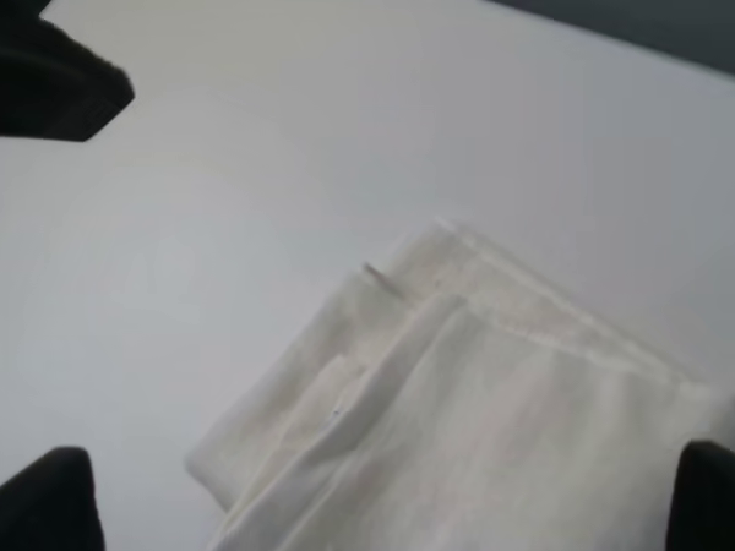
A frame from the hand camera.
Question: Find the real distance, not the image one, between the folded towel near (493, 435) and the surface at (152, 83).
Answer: 36.2 centimetres

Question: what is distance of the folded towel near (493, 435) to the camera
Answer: 32.3 centimetres

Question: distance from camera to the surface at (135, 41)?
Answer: 55.9 centimetres

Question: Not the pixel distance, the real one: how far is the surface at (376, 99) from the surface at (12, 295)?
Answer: 27.2 centimetres

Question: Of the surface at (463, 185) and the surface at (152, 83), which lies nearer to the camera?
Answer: The surface at (463, 185)

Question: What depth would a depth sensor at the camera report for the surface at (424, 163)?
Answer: 42.8 centimetres

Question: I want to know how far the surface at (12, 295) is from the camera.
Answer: 49.0 centimetres

